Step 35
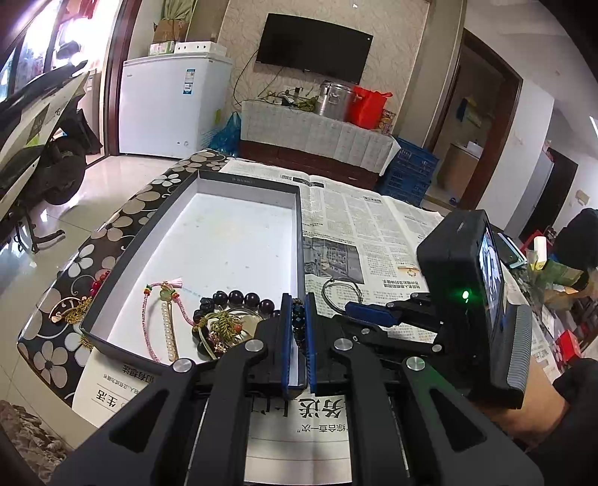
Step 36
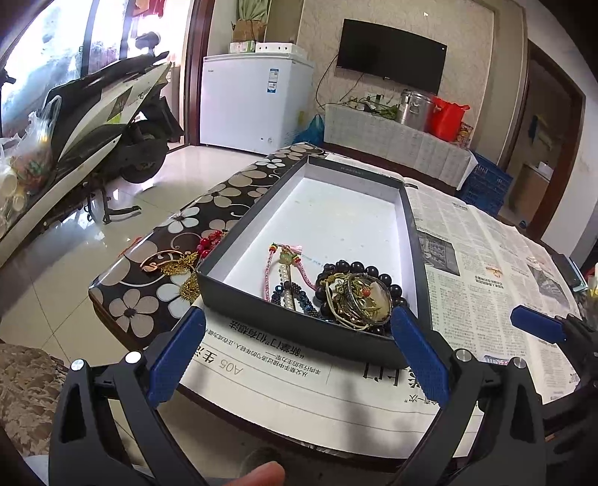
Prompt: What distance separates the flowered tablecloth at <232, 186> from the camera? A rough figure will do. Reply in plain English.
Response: The flowered tablecloth at <232, 186> sits 14 inches from the camera.

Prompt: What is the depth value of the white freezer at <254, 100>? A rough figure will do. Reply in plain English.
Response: From the viewpoint of this photo, the white freezer at <254, 100> is 58 inches away.

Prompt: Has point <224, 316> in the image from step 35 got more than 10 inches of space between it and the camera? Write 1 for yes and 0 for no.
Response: 0

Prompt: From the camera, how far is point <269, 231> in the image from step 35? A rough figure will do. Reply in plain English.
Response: The camera sees point <269, 231> in the image from step 35 at a depth of 12 inches.

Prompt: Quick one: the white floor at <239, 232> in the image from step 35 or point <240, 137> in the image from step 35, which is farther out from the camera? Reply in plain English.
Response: Out of point <240, 137> in the image from step 35 and the white floor at <239, 232> in the image from step 35, the one further from the camera is point <240, 137> in the image from step 35.

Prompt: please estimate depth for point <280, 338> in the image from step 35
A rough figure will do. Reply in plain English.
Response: Point <280, 338> in the image from step 35 appears at a camera distance of 3 inches.

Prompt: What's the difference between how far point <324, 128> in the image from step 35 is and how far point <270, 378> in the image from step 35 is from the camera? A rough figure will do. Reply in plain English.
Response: Along the optical axis, point <324, 128> in the image from step 35 is offset behind point <270, 378> in the image from step 35 by 58 inches.

